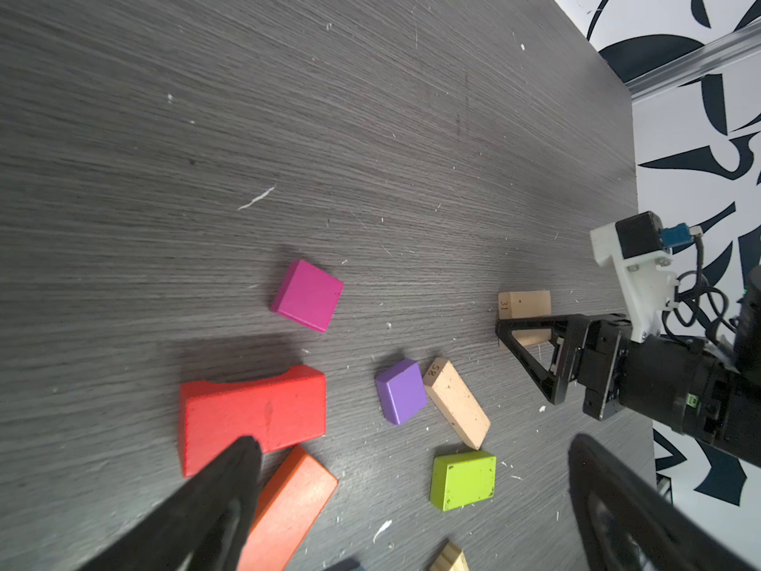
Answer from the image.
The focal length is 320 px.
> Going to the lime green block near (463, 472) and then back again, does the gripper move leftward first, in the camera's view?
No
> After a left-right flip of the image, is the lime green block near (463, 472) to the left or right of the magenta cube near (305, 302)?
Left
> After applying np.flipud to the image, which would appear lower, the orange block near (296, 494) or the magenta cube near (305, 302)?
The magenta cube
> Would the magenta cube near (305, 302) have a bigger row number than the lime green block near (463, 472) in an image array where row 0 is the top?
No
